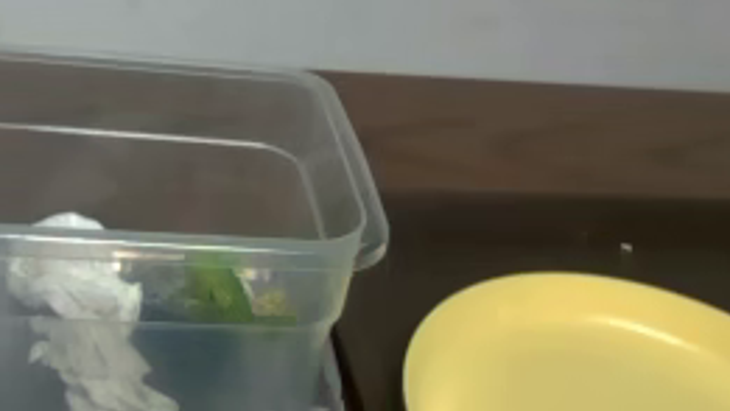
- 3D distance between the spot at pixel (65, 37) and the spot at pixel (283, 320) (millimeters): 371
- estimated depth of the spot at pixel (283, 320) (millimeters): 270
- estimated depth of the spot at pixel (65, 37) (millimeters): 567
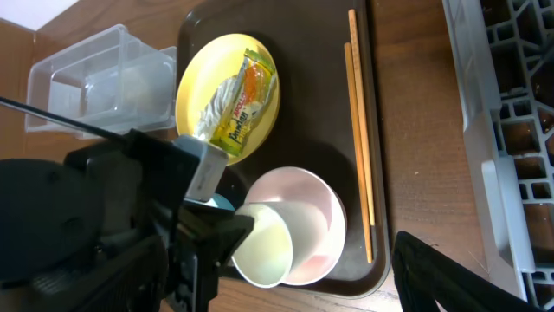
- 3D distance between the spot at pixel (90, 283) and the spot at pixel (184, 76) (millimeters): 405
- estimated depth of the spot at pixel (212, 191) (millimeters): 216
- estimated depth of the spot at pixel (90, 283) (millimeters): 61
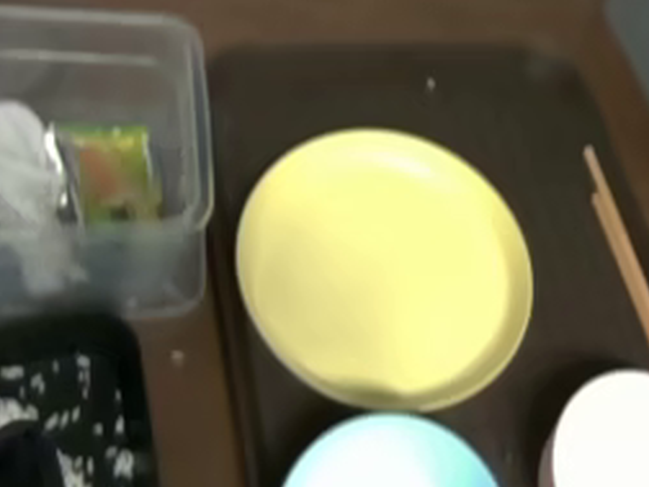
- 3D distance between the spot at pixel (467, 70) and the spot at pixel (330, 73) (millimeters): 106
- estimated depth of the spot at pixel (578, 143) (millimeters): 604
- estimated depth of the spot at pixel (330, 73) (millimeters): 581
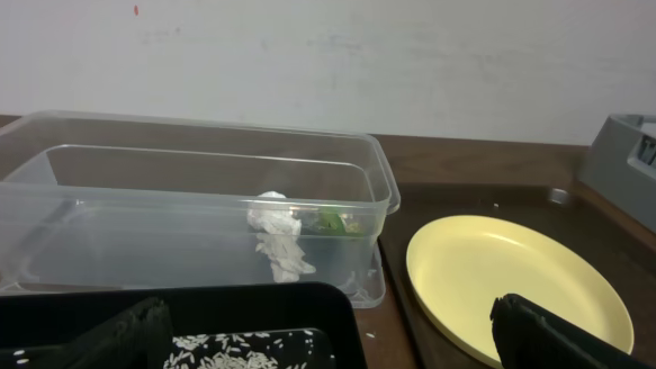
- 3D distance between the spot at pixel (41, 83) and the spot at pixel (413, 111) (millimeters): 568
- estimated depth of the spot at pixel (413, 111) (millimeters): 608
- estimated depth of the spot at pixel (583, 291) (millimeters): 329
